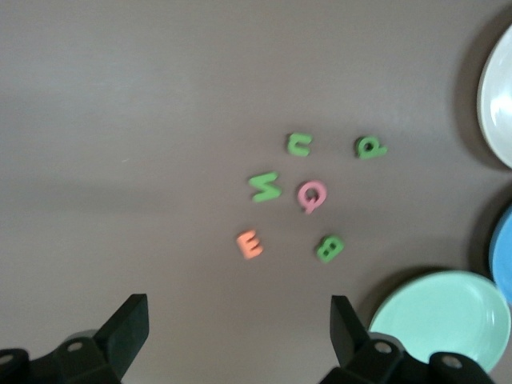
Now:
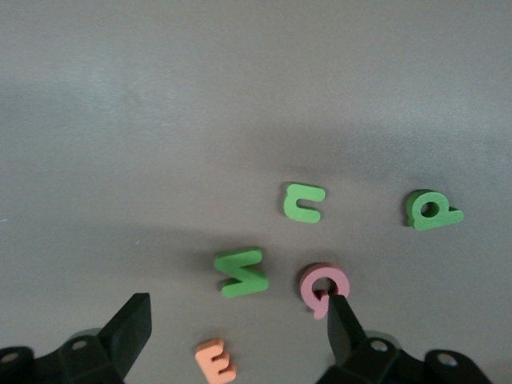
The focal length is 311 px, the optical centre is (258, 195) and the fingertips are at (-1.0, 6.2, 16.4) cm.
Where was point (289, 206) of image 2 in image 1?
[291, 147]
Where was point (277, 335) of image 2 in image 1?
[285, 225]
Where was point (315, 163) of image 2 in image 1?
[305, 122]
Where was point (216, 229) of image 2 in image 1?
[249, 161]
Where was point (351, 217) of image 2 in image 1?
[326, 152]
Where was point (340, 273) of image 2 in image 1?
[320, 185]
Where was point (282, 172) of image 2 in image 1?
[286, 127]
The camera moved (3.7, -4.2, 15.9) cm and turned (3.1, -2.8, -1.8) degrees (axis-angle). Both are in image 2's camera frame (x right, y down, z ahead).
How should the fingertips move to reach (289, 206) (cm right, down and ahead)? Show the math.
Same point in image 1: (291, 147)
Lens distortion: small
With the camera's turn undone = (291, 147) rotated by (-3.1, 2.8, 1.8) degrees = (307, 165)
Disparity in y = 165 - 206 = -41 px
Pixels from centre = 165 - 195 = -30 px
Depth = (focal length * move down - pixels from centre * move ahead) / disparity = (311 * (-4.2) - (-30) * 15.9) / (-41) = (-1306.2 - (-477)) / (-41) = -829.2 / (-41) = 20.2 cm
Right of the camera = (x - centre x) * depth / focal length = (289 - 258) * 20.2 / 311 = 2.0 cm
Down from the camera = (y - centre y) * depth / focal length = (206 - 195) * 20.2 / 311 = 0.7 cm
Offset = (right, down, depth) - fingertips = (2.0, 0.7, 20.2) - (-1.0, 6.2, 16.4) = (3.0, -5.5, 3.8) cm
Between the fingers? no
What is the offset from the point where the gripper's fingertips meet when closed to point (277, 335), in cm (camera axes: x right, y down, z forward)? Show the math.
Same point in image 1: (285, 225)
Lens distortion: small
With the camera's turn undone = (285, 225) rotated by (-3.1, 2.8, 1.8) degrees = (299, 243)
Disparity in y = 243 - 335 = -92 px
Pixels from centre = 243 - 195 = 48 px
Depth = (focal length * move down - pixels from centre * move ahead) / disparity = (311 * (-4.2) - 48 * 15.9) / (-92) = (-1306.2 - 763.2) / (-92) = -2069.4 / (-92) = 22.5 cm
Right of the camera = (x - centre x) * depth / focal length = (277 - 258) * 22.5 / 311 = 1.4 cm
Down from the camera = (y - centre y) * depth / focal length = (335 - 195) * 22.5 / 311 = 10.1 cm
Offset = (right, down, depth) - fingertips = (1.4, 10.1, 22.5) - (-1.0, 6.2, 16.4) = (2.4, 3.9, 6.1) cm
Between the fingers? no
